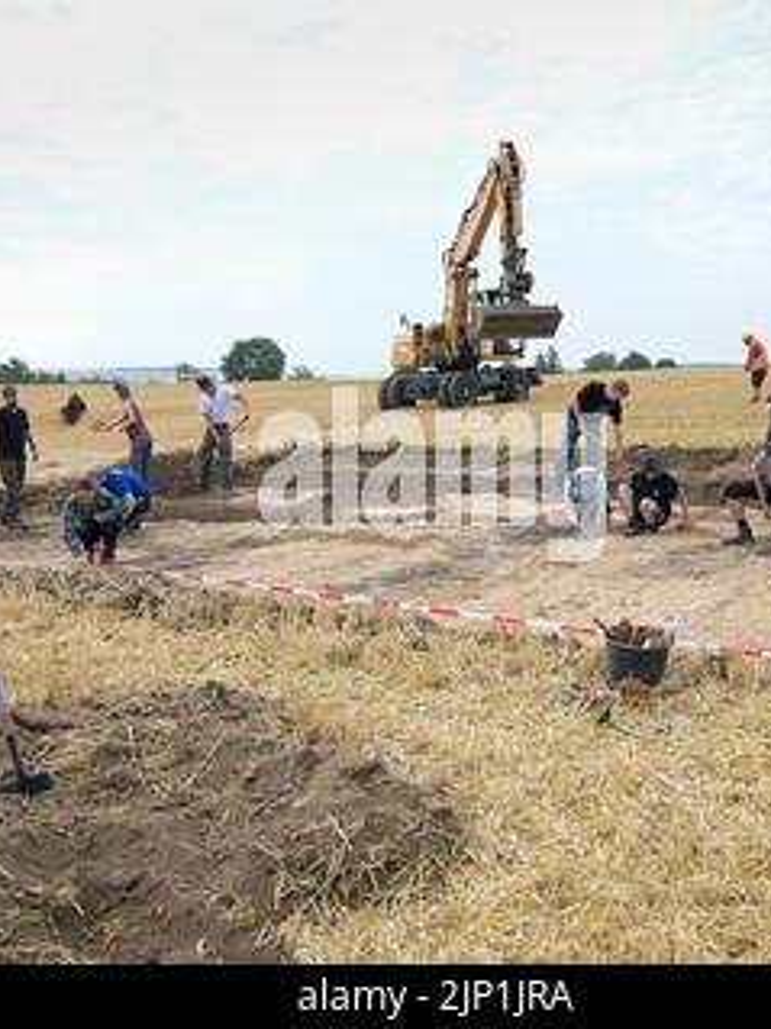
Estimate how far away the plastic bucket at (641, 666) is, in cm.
559.4
